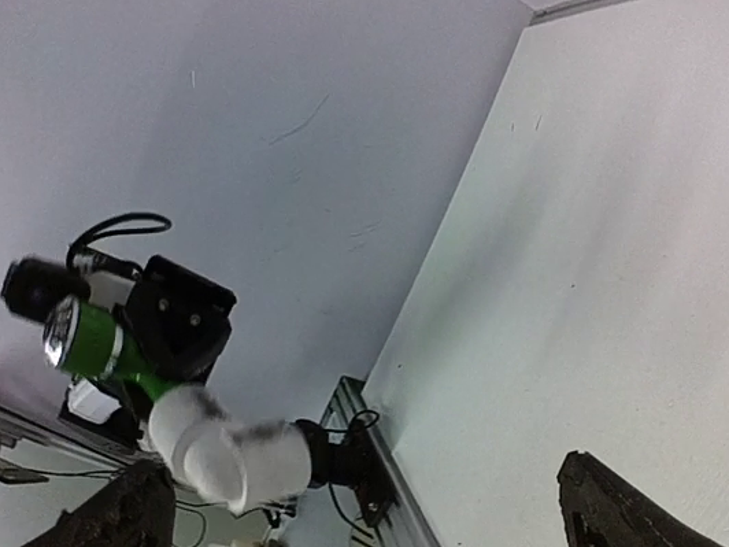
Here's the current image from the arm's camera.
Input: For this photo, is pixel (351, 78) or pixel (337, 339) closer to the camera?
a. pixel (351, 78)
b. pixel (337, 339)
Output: a
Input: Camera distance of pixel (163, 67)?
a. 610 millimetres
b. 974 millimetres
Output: a
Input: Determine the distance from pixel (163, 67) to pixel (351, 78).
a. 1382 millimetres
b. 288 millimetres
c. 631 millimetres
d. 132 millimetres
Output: b
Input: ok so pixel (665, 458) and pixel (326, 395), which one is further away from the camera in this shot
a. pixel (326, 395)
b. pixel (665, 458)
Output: a
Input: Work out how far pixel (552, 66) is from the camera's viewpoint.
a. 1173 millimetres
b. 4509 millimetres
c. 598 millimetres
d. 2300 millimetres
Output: c
